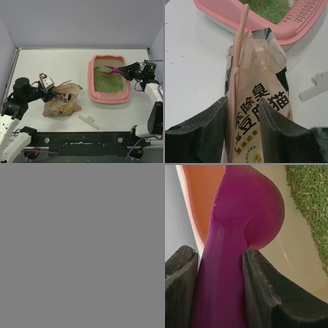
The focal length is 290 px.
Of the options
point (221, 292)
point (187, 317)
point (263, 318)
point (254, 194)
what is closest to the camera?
point (263, 318)

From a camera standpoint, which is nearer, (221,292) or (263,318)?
(263,318)

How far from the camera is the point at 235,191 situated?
18.2 cm

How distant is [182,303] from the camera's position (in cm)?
10.1

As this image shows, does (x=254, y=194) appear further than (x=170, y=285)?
Yes

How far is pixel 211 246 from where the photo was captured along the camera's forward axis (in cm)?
15.3

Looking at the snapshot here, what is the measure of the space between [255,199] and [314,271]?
21.3cm

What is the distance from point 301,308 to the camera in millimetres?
77

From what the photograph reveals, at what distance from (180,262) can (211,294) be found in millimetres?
24

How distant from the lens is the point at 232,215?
171 millimetres

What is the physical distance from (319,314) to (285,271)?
29.1 centimetres

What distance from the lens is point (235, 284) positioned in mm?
139

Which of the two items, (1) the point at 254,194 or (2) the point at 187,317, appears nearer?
(2) the point at 187,317

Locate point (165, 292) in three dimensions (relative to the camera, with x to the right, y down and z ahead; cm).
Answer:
(-2.4, 1.3, 8.6)

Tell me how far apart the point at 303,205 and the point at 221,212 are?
0.664 feet

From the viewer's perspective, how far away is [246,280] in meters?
0.128

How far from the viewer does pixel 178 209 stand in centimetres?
96.7

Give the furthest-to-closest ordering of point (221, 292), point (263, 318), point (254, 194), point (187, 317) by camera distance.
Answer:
point (254, 194)
point (221, 292)
point (187, 317)
point (263, 318)

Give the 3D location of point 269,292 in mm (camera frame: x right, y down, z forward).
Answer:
(7, 14, 91)

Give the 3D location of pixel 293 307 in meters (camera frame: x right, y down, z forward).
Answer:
(0.012, 0.015, 0.079)

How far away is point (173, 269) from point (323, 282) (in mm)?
290

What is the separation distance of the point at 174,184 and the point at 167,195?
4.9 centimetres

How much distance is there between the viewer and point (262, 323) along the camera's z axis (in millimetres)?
88
